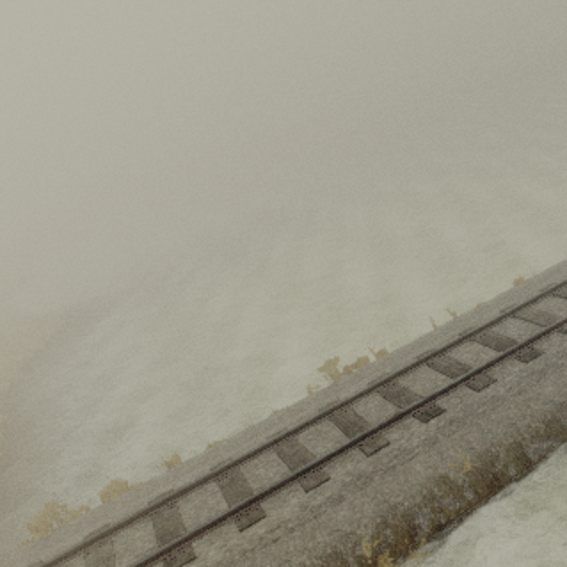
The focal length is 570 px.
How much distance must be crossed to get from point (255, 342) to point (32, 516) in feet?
30.7

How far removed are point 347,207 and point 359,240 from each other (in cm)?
841

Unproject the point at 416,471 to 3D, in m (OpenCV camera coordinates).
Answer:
(2.55, 3.59, 10.38)

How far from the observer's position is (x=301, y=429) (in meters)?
12.8

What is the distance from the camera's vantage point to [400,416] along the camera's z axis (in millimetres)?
11749

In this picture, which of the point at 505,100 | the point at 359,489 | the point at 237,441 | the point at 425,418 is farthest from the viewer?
the point at 505,100

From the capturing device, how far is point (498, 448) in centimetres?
1029

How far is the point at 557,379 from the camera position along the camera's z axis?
11410 mm

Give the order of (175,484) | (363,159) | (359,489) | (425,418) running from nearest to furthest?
(359,489) < (425,418) < (175,484) < (363,159)

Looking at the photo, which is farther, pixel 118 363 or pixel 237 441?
pixel 118 363

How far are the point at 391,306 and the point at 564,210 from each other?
32.7 ft

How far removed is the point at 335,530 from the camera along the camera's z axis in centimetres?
977

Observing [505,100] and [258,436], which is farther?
[505,100]

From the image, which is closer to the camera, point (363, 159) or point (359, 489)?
point (359, 489)

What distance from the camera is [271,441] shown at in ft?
41.1

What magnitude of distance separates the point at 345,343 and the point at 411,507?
9602 millimetres

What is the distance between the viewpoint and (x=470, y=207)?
29.8 meters
